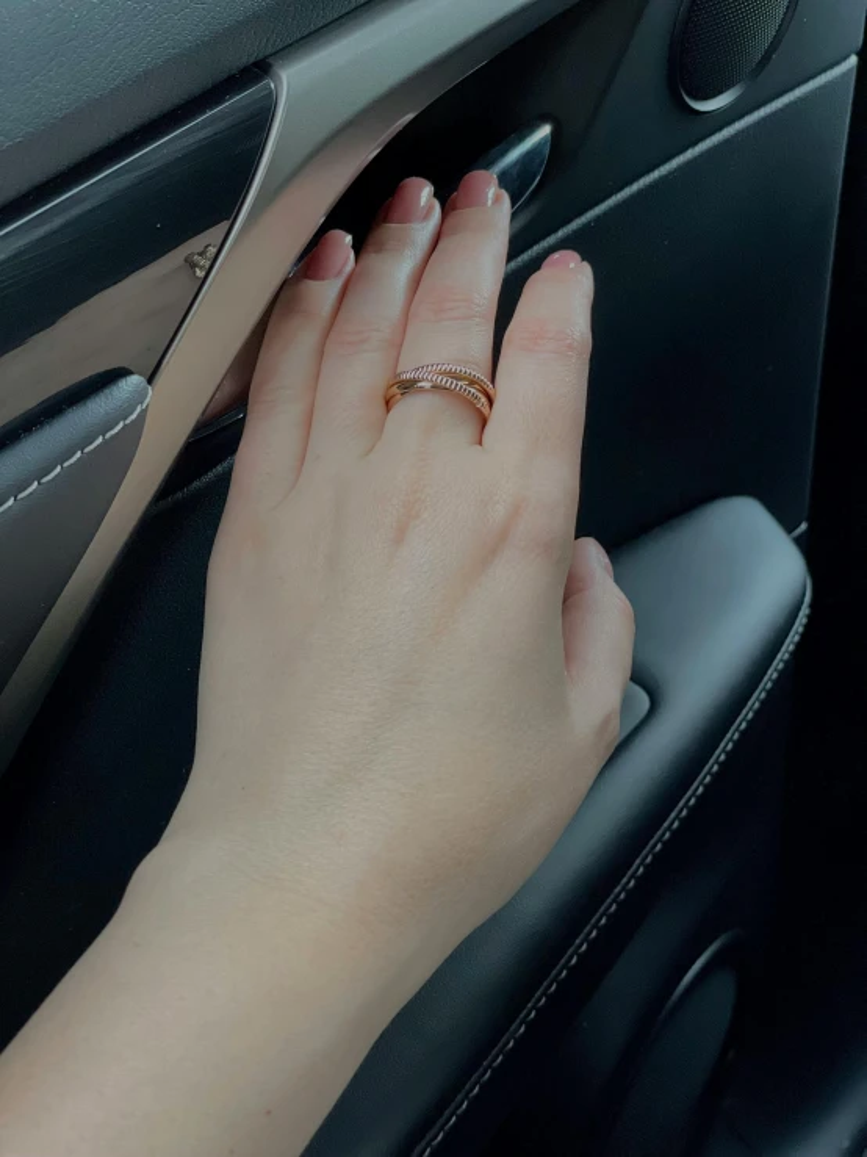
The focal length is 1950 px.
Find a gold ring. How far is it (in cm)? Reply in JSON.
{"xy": [443, 382], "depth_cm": 37.4}
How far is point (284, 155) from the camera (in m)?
0.361
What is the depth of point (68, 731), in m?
0.398
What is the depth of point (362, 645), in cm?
35.9
